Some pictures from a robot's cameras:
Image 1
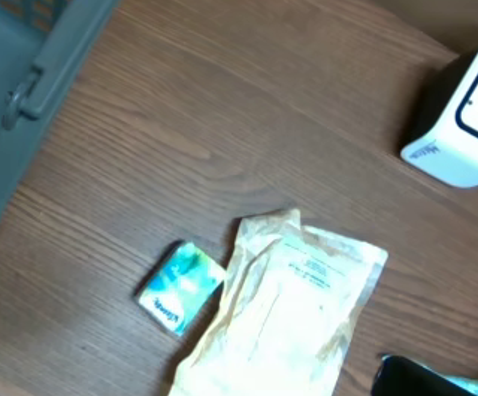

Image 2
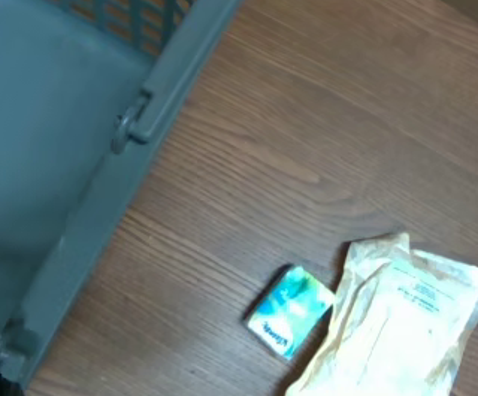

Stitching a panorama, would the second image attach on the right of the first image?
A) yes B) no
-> B
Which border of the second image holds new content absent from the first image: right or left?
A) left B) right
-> A
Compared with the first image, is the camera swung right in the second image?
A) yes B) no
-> B
